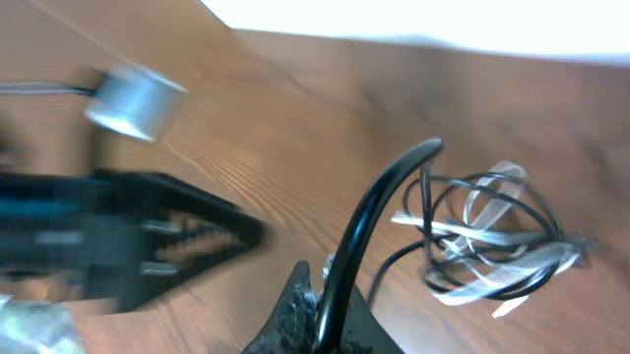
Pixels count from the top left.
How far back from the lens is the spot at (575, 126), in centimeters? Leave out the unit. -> 34.6
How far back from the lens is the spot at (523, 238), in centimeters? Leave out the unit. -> 33.4
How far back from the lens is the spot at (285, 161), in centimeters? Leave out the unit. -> 54.9
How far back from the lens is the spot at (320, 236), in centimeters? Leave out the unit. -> 46.2
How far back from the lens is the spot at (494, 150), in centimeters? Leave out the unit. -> 38.0
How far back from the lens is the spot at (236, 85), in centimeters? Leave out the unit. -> 70.9
